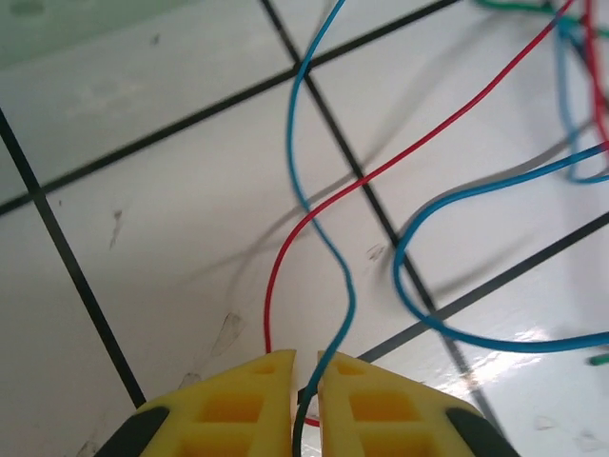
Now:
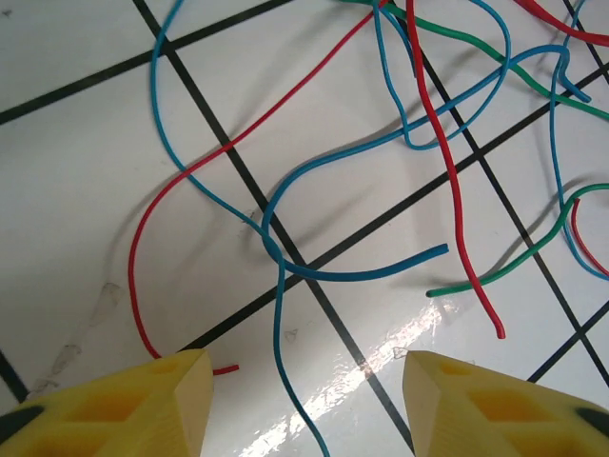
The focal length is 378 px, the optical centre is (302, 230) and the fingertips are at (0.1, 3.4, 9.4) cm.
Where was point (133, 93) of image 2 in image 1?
[264, 118]
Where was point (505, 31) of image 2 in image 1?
out of view
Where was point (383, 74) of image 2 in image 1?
[557, 95]
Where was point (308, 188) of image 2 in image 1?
[447, 224]
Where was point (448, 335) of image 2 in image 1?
[604, 410]
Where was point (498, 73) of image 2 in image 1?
out of view
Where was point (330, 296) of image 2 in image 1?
[465, 348]
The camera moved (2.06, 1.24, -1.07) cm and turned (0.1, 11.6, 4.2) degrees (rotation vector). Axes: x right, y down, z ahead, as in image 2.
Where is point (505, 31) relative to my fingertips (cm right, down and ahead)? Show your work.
In image 1: out of view, so can't triangulate
Depth by eye ≈ 17.8 cm
Right of the camera ≈ 9.7 cm
Down from the camera ≈ -9.5 cm
From the fingertips = (right, down, depth) - fingertips = (9.7, -9.5, 17.8) - (0.1, 3.4, 9.4) = (9.6, -12.9, 8.4) cm
Between the fingers? no
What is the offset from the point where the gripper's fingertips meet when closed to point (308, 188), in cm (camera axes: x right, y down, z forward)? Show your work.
In image 1: (447, 224)
Lens distortion: small
Without the rotation = (447, 224) rotated by (-0.1, -11.6, -4.2) degrees = (364, 218)
Shift in x = 364 - 308 = 56 px
Pixels from centre = 364 - 302 = 62 px
Depth = (focal length × move right - pixels from centre × move ahead) / shift = (378 × 2.06 - 62 × (-1.07)) / 56 = (778.68 - (-66.34)) / 56 = 845.02 / 56 = 15.1 cm
Right of the camera = (x - centre x) × depth / focal length = (308 - 302) × 15.1 / 378 = 0.2 cm
Down from the camera = (y - centre y) × depth / focal length = (188 - 230) × 15.1 / 378 = -1.7 cm
From the fingertips = (right, down, depth) - fingertips = (0.2, -1.7, 15.1) - (0.1, 3.4, 9.4) = (0.1, -5.1, 5.7) cm
Between the fingers? no
